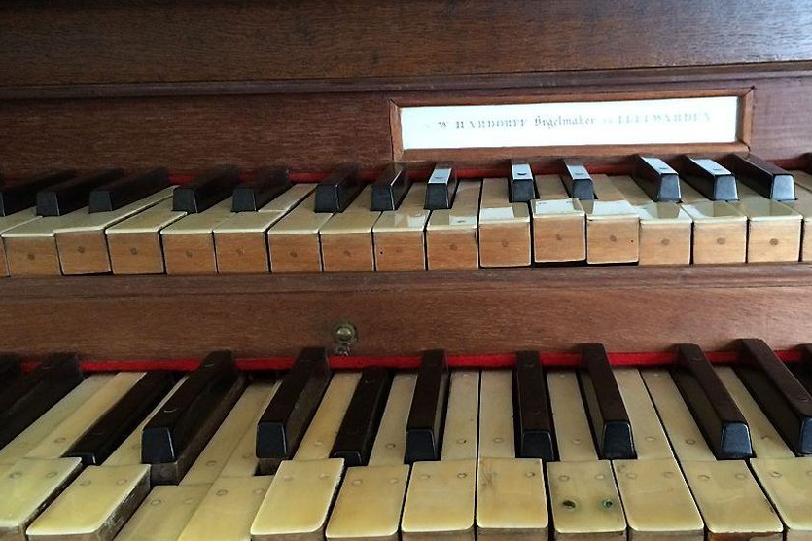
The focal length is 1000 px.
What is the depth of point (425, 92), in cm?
42.4
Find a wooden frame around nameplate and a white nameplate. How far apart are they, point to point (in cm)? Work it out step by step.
Wooden frame around nameplate: pixel (579, 148), depth ≈ 42.9 cm
White nameplate: pixel (572, 124), depth ≈ 42.8 cm
Difference across the image ≈ 1.1 cm
Depth difference = 42.9 - 42.8 = 0.1 cm
Total distance = √(difference across the image² + depth difference²) = √(1.1² + 0.1²) = 1.1 cm
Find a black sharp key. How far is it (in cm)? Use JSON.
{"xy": [190, 417], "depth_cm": 35.0}
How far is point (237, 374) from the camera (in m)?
0.387
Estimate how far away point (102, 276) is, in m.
0.381
